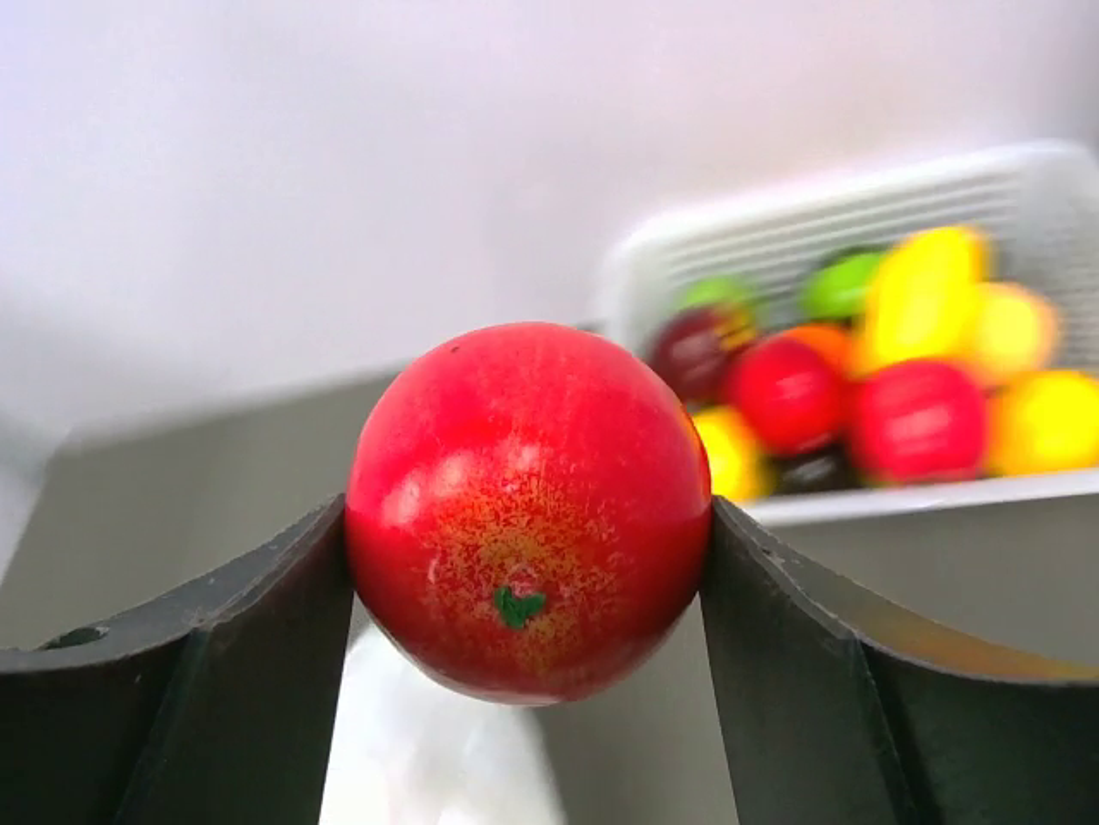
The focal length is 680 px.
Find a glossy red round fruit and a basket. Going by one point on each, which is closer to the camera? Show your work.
Glossy red round fruit: at (529, 511), depth ≈ 10.9 cm
Basket: at (756, 232), depth ≈ 53.5 cm
Compare the depths: 10.9 < 53.5
Answer: glossy red round fruit
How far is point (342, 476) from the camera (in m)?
0.671
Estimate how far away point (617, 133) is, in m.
0.480
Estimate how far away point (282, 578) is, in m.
0.095
